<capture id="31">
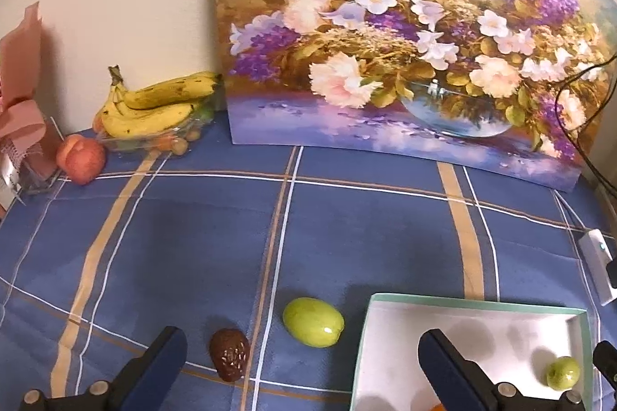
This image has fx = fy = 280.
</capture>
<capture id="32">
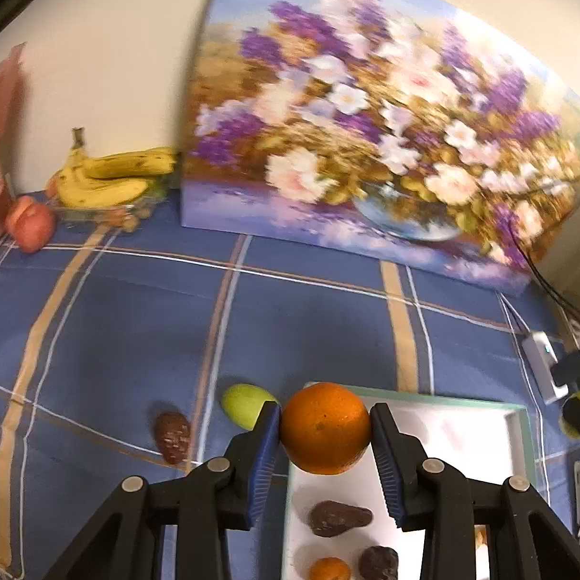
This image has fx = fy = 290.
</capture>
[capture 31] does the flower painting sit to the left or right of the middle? Right.
